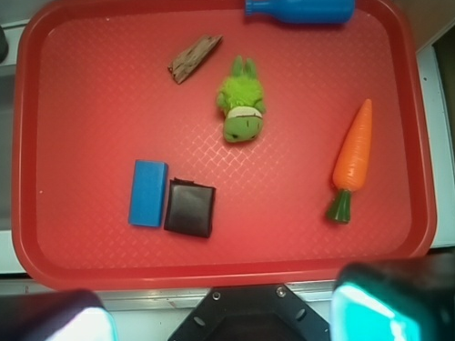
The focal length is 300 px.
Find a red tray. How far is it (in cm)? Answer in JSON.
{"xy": [68, 252], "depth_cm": 28.9}
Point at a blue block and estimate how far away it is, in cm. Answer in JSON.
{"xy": [148, 192], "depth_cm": 28.4}
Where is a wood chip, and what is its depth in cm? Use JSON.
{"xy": [195, 58], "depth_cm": 29.4}
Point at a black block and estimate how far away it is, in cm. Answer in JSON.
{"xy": [191, 207], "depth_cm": 28.2}
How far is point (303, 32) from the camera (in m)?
0.310
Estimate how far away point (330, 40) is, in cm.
30.9
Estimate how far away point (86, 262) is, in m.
0.288
